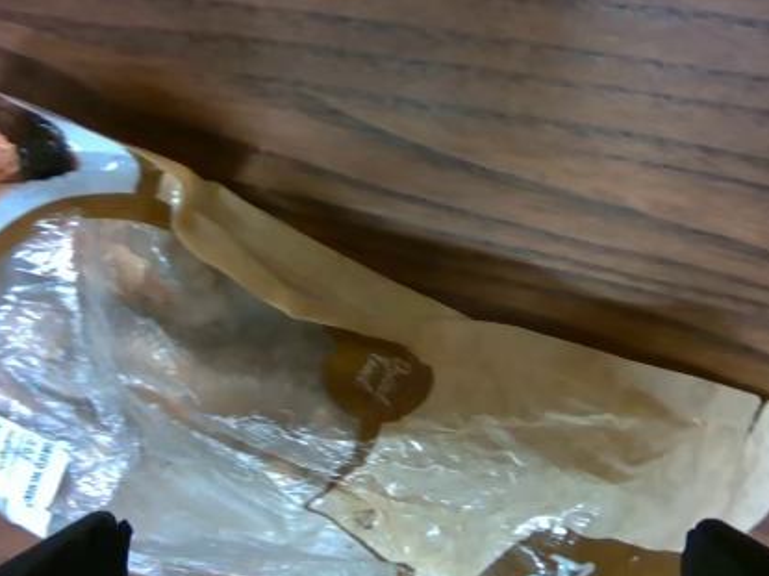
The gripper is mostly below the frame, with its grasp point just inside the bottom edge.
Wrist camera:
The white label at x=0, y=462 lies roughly 108mm from the fingertips.
